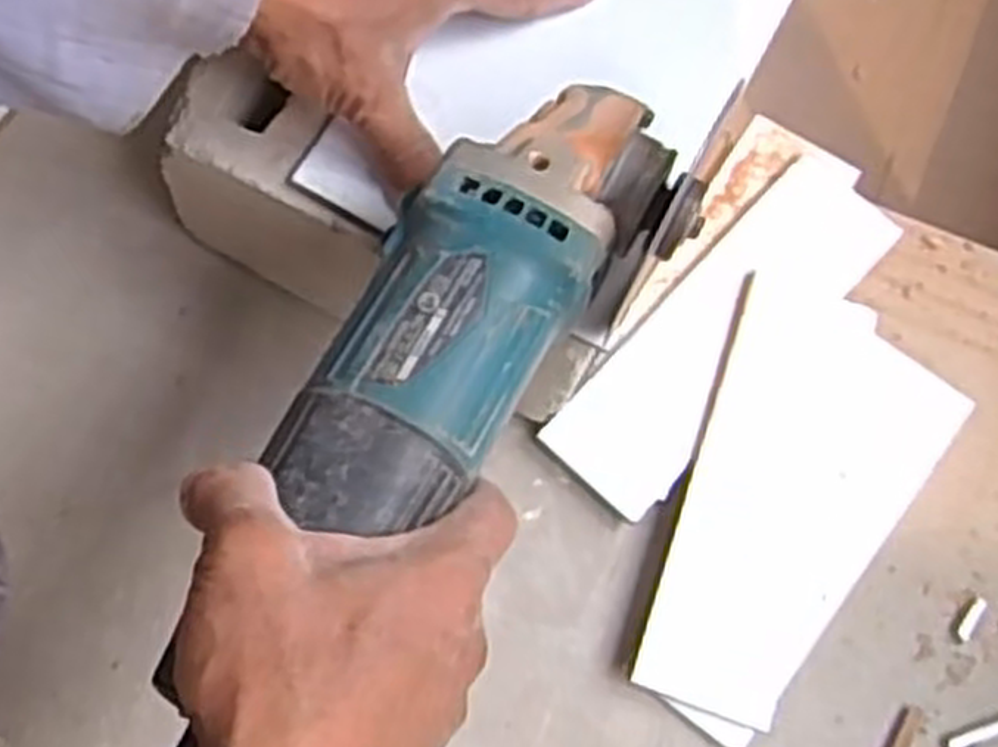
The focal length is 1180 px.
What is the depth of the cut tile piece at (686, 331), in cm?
54.9
